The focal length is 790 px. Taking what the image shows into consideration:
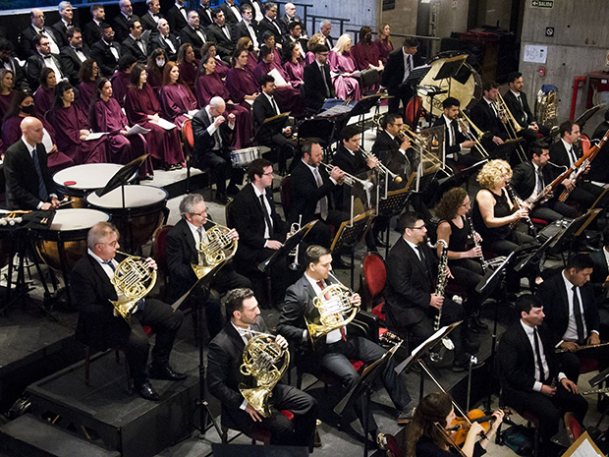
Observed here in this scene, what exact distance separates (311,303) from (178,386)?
112 cm

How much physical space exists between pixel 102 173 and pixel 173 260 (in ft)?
5.91

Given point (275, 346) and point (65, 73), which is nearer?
point (275, 346)

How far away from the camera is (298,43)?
1192 centimetres

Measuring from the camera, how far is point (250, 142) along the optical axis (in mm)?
10037

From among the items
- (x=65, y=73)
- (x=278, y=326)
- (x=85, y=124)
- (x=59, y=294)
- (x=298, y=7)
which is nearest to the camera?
(x=278, y=326)

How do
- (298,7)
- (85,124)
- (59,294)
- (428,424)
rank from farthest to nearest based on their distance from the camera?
1. (298,7)
2. (85,124)
3. (59,294)
4. (428,424)

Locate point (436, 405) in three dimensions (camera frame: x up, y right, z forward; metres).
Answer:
(-1.02, 0.76, 4.56)

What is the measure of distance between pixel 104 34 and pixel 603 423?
28.4 ft

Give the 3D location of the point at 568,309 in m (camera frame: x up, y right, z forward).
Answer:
(-0.65, 2.14, 6.40)

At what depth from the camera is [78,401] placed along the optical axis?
5.42 metres

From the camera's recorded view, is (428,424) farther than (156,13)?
No

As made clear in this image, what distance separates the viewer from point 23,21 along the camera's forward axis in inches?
463

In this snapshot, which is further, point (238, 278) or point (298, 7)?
point (298, 7)

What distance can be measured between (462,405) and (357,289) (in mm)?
1572

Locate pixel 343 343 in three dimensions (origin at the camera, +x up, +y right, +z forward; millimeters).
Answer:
(-825, 279, 5666)

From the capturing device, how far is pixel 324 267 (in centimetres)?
564

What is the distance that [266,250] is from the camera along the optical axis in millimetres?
6799

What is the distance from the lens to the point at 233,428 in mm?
5093

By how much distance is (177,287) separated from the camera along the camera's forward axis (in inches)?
238

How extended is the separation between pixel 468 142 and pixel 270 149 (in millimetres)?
2625

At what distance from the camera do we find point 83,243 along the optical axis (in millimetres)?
6111

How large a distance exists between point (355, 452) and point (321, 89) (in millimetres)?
6308
